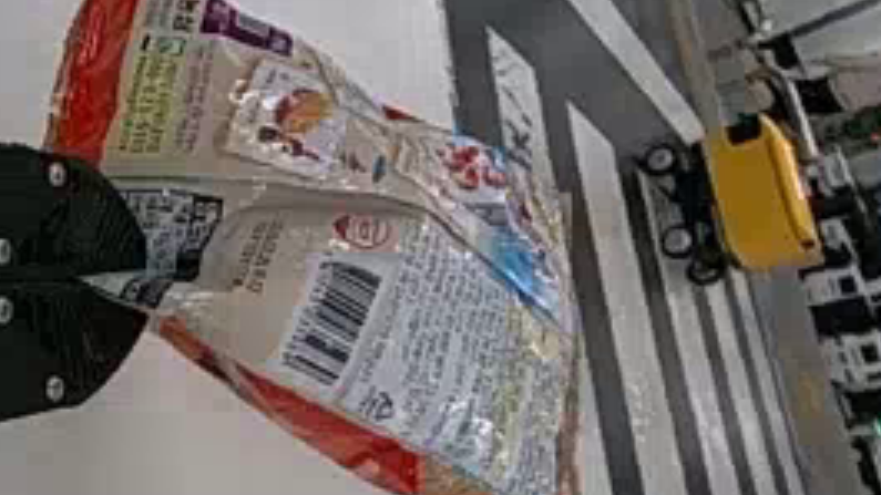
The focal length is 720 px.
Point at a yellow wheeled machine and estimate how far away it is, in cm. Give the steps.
Position in the image: (729, 181)
Edge pixels: (715, 134), (745, 267)
Apparent size = sqrt((745 - 715)^2 + (267 - 134)^2) = 136 px
Actual size ≈ 75.2 cm
Depth = focal length * actual size / apparent size = 720 * 75.2 / 136 = 398.1 cm
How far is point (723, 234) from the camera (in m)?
3.953
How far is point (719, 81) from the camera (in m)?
6.622
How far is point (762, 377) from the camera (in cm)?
519.4
